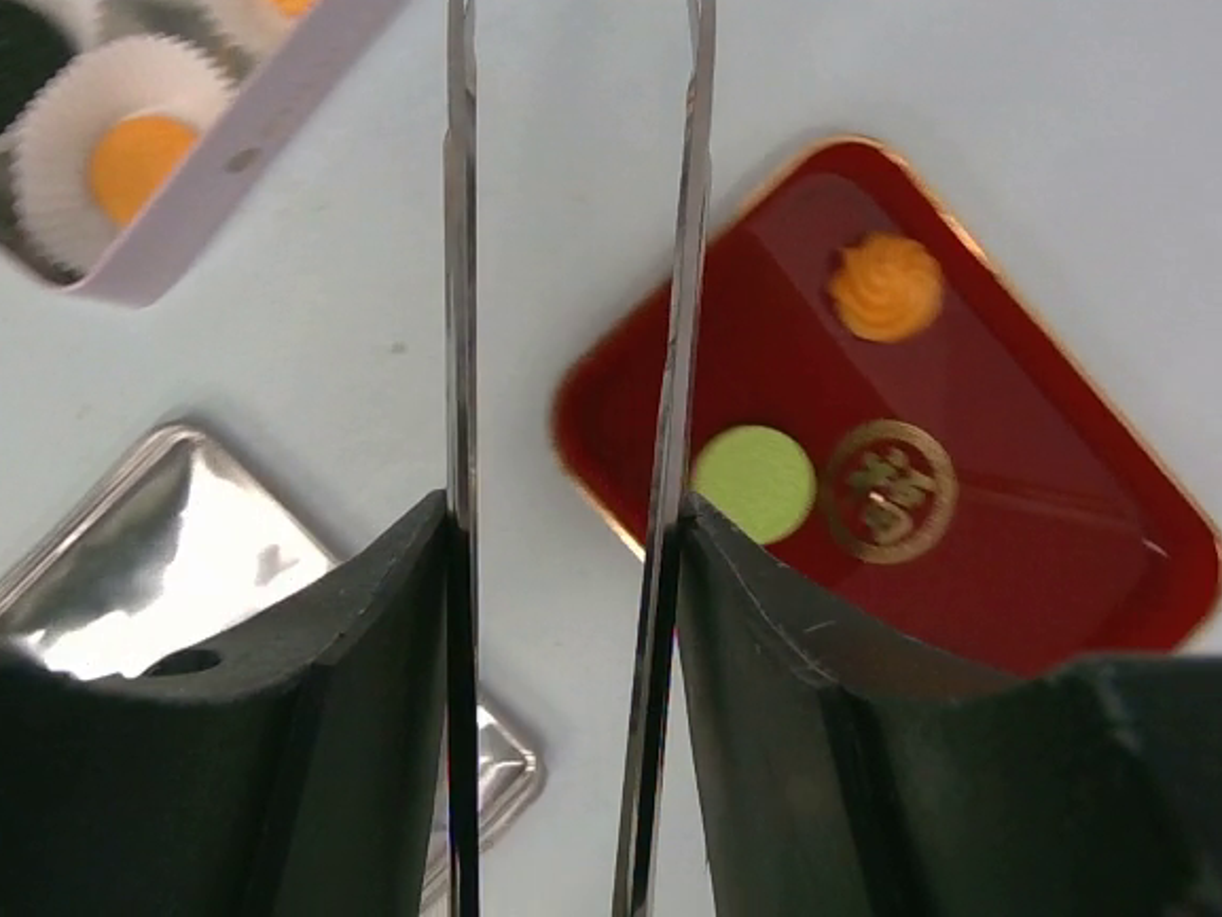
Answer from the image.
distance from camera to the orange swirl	30 cm
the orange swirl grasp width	4 cm
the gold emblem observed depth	32 cm
